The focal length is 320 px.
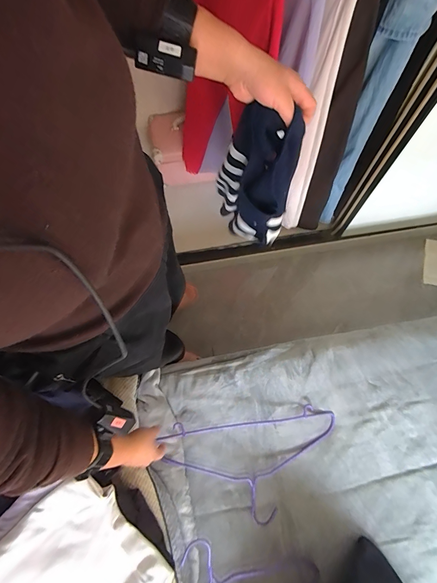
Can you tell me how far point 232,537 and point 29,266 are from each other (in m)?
0.778

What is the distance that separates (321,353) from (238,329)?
49.6 centimetres

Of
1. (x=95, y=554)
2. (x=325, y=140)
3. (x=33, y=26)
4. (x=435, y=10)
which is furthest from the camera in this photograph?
(x=325, y=140)

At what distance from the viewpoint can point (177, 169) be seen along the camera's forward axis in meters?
1.265

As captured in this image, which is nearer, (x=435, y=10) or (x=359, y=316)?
(x=435, y=10)

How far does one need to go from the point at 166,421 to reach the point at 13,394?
1.649 ft

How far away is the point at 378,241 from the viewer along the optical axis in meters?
1.376

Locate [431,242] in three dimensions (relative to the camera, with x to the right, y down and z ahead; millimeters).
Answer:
(950, -217, 1408)

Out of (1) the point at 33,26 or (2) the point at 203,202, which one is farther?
(2) the point at 203,202

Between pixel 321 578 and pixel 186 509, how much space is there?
32.9 centimetres

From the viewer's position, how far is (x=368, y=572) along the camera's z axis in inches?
24.08

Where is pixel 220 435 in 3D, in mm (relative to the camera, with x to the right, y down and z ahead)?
(6, 355, 778)

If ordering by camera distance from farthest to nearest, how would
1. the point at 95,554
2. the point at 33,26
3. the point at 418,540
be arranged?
1. the point at 418,540
2. the point at 95,554
3. the point at 33,26

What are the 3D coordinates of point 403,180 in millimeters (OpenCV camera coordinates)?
(651, -389, 1112)

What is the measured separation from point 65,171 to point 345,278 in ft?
4.425

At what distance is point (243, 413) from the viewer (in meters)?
0.786

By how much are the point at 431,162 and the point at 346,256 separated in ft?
1.473

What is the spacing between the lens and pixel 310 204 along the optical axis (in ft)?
3.812

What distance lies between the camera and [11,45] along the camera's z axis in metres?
0.176

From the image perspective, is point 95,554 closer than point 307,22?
Yes

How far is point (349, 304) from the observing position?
1.379 metres

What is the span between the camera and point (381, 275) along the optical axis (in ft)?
4.514

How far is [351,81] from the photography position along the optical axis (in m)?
0.724
